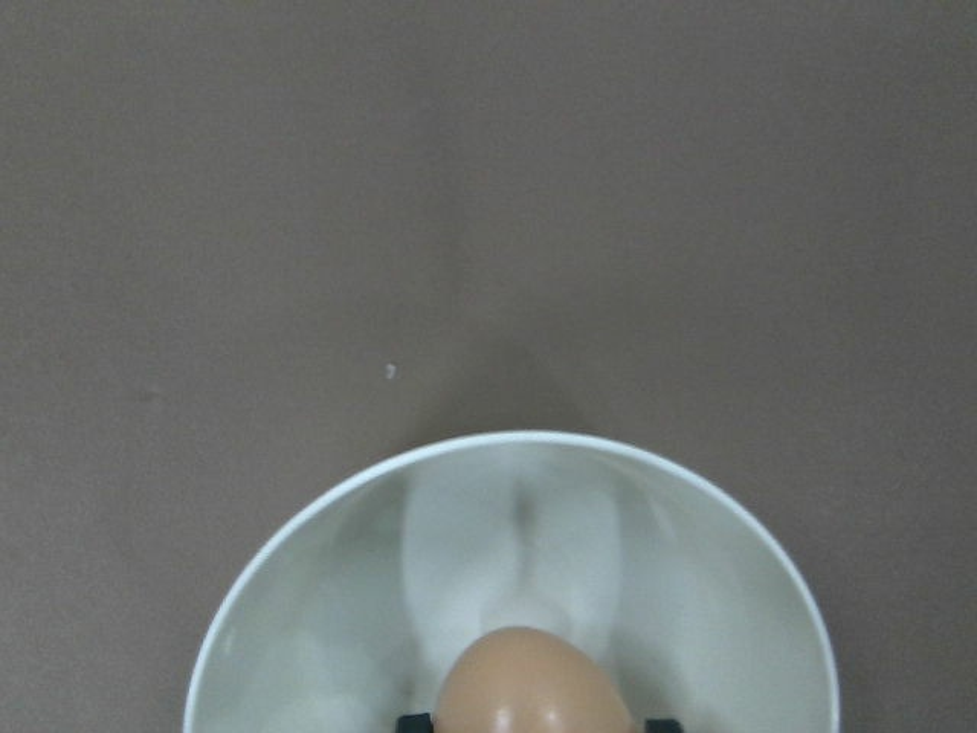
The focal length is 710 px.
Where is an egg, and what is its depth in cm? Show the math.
Location: (521, 680)
Edge pixels: (444, 680), (609, 680)
Size in pixels = 609 - 444 = 165 px
True size ≈ 3.5 cm
Distance from the camera = focal length · true size / size in pixels = 710 · 3.5 / 165 = 15.1 cm
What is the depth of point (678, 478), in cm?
12.7
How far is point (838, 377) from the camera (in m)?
0.173
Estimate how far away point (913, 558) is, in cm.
18.2
